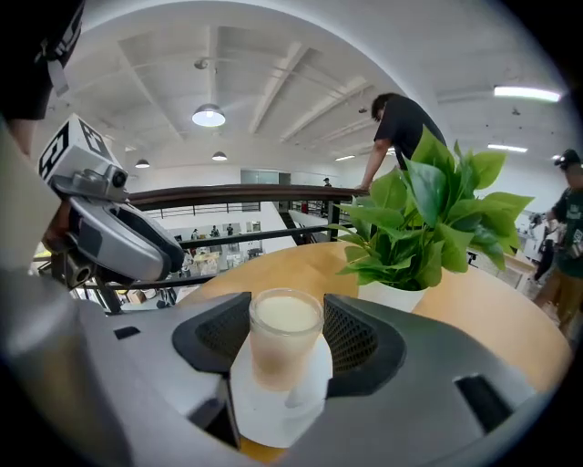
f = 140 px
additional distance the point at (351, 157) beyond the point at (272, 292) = 5.35 m
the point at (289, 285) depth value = 0.29 m
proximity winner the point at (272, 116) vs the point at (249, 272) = The point at (249, 272)
